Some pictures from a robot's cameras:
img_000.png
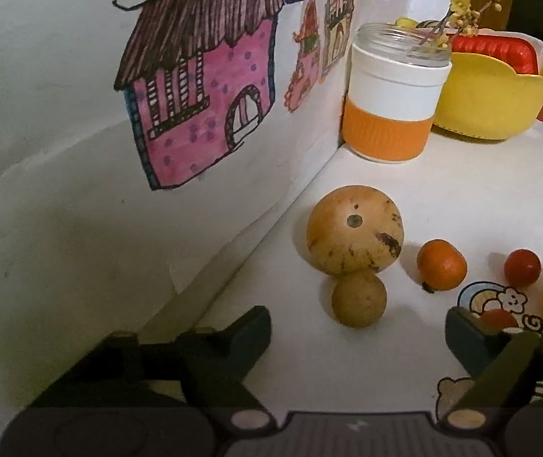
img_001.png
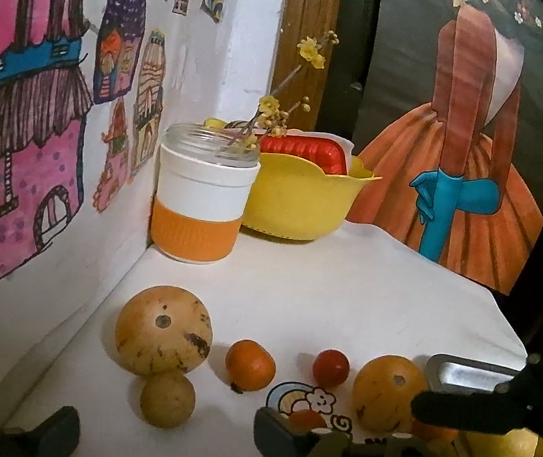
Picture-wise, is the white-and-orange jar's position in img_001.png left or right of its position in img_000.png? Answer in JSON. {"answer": "left"}
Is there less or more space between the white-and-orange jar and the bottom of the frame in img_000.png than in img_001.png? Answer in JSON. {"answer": "more"}
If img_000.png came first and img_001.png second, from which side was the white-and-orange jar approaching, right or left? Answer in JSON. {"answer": "right"}
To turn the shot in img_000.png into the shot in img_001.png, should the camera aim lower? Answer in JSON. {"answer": "no"}
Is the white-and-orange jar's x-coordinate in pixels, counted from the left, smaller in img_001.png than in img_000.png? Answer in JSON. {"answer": "yes"}
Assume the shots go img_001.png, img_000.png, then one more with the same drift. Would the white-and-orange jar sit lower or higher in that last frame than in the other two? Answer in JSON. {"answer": "higher"}
